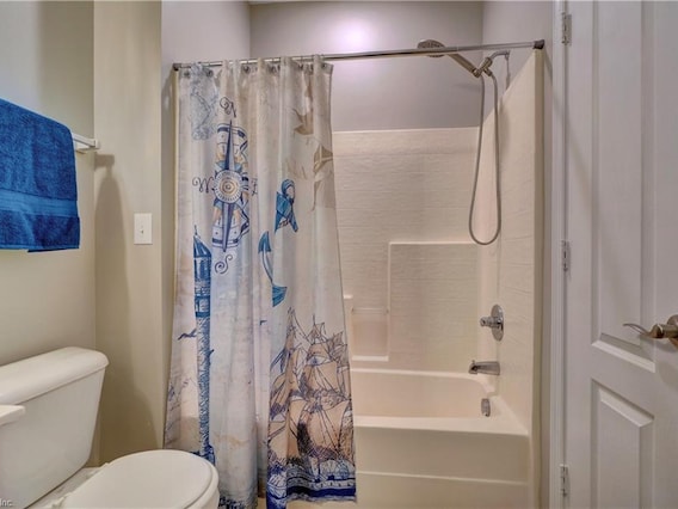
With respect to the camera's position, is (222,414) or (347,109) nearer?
(222,414)

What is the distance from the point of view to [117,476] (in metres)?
1.11

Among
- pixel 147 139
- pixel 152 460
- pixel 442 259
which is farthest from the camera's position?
pixel 442 259

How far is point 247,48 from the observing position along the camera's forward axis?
2338mm

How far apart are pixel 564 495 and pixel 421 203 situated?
156cm

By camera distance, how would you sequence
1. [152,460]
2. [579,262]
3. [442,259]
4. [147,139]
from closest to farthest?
[579,262], [152,460], [147,139], [442,259]

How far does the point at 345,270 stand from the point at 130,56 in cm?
152

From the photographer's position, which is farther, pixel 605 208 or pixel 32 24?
pixel 32 24

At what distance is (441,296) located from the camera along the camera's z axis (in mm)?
2079

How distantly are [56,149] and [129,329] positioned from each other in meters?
0.71

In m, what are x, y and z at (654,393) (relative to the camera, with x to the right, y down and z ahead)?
(0.73, 0.32, 0.73)

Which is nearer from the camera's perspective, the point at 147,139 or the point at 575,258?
the point at 575,258

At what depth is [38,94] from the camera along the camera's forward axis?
126 cm

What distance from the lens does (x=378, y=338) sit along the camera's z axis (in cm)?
217

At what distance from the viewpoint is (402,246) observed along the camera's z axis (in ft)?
6.93

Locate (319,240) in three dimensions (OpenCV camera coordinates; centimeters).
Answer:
(-7, -6, 133)

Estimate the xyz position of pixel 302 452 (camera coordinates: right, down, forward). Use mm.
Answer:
(-144, 805, 1355)

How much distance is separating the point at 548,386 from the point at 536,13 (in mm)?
1475

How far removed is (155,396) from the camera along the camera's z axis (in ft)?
4.59

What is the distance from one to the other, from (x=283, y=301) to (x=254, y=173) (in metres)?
0.54

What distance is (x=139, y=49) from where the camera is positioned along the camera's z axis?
55.2 inches

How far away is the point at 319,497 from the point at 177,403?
2.29 ft

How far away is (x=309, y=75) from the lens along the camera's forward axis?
1.36 m
